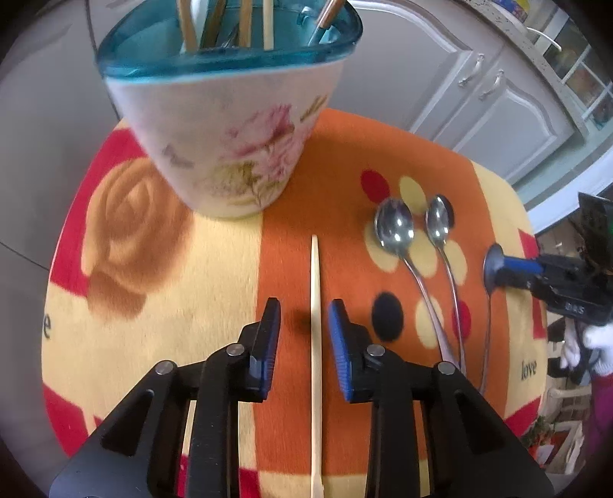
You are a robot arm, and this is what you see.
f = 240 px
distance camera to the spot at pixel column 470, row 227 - 20.3 cm
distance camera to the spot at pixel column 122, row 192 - 14.3 cm
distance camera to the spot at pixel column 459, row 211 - 20.7 cm
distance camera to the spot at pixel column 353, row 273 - 15.8 cm
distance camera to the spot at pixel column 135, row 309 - 11.9 cm
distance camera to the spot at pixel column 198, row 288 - 13.4 cm
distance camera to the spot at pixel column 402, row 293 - 16.0 cm
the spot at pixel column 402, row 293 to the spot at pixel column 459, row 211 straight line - 12.7 cm
